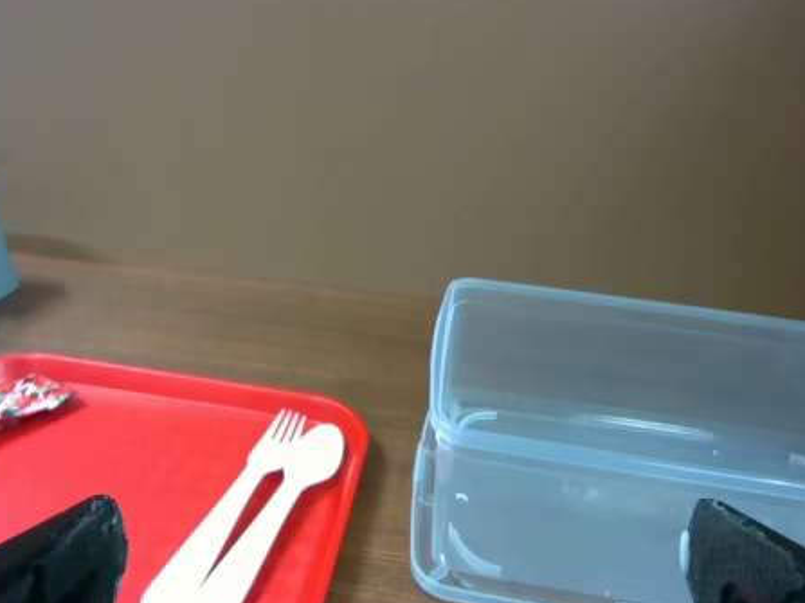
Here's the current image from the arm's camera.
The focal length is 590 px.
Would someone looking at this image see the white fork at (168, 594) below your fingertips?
Yes.
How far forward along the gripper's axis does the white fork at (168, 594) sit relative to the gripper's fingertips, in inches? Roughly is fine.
5 in.
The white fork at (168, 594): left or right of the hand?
Left.
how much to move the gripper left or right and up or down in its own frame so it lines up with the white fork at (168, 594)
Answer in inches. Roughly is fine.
Left 4 in, down 6 in.
